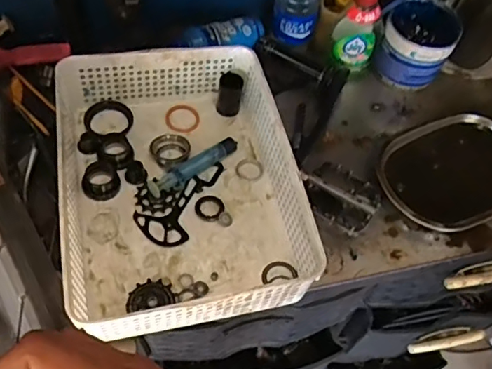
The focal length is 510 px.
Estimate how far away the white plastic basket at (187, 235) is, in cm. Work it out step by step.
Edges: (189, 48), (189, 325)
True span ~ 31.6 cm
Span in the image = 325 - 48 = 277 px
Depth = focal length * true span / span in the image = 510 * 31.6 / 277 = 58.2 cm
